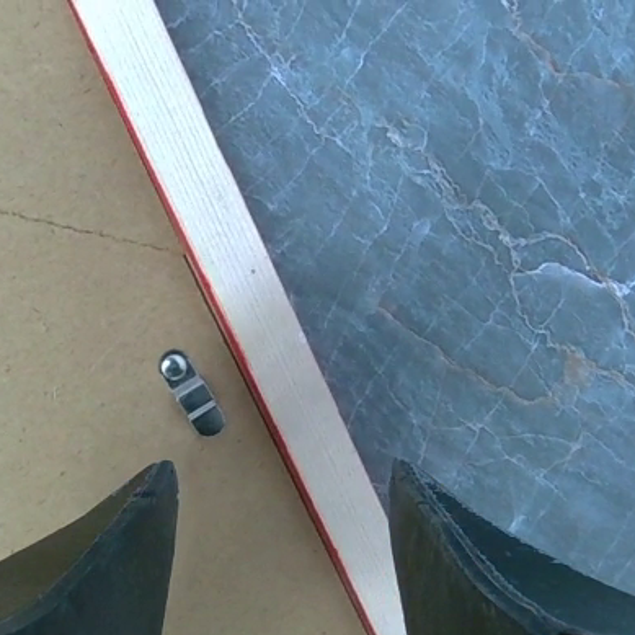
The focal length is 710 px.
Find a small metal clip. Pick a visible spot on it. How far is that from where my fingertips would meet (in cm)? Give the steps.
Where the fingertips would meet: at (281, 475), depth ≈ 14.9 cm
Small metal clip: at (191, 394), depth ≈ 16.9 cm
Ahead = object depth − fingertip depth = 16.9 − 14.9 = 2.0 cm
Right of the fingertips ≈ -2.2 cm
Down from the fingertips ≈ -1.7 cm
Distance = √(ahead² + right² + down²) = √(2.0² + (-2.2)² + (-1.7)²) = 3.4 cm
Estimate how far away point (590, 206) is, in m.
0.205
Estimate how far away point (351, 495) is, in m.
0.178
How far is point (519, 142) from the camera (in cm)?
19.6
